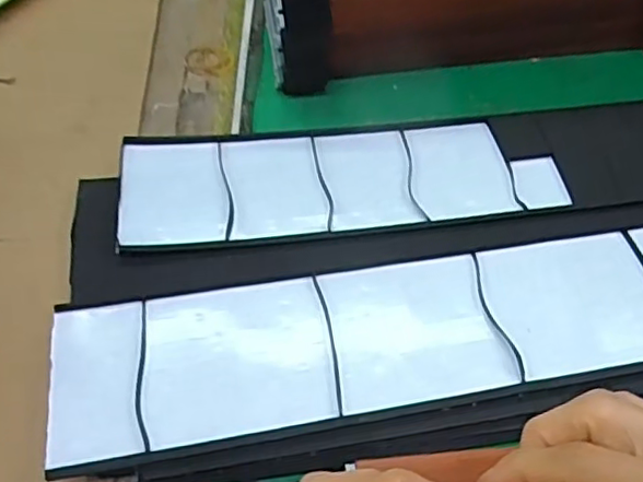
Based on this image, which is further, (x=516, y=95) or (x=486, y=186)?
(x=516, y=95)

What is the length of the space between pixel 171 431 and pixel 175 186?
167mm

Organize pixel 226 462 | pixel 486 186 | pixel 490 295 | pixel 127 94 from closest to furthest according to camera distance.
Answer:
pixel 226 462 < pixel 490 295 < pixel 486 186 < pixel 127 94

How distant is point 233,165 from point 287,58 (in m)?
0.09

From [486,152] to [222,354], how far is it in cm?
23.0

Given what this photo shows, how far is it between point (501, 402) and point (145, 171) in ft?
0.88

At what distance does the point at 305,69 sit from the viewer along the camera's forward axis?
0.49 m

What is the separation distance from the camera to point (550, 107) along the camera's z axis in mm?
501

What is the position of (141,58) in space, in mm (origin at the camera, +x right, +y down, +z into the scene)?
(-141, -143, 534)

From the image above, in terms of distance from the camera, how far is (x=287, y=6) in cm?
44.7

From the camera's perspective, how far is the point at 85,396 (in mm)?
356

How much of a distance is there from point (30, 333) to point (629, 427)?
1.030 ft

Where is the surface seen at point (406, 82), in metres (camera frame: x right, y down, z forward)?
(0.067, -0.124, 0.526)

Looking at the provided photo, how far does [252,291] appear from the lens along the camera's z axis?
396 millimetres

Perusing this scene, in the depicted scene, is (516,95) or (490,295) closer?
(490,295)

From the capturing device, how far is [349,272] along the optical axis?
1.314 ft

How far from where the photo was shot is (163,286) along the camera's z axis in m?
0.40

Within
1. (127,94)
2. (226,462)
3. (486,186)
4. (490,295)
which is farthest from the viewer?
(127,94)

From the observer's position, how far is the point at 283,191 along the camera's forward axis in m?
0.44

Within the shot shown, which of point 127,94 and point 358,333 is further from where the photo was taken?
point 127,94

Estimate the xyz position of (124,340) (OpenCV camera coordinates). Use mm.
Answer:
(-109, 55, 374)

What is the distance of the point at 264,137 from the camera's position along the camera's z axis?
483 millimetres

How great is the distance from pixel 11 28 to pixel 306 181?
0.29 meters
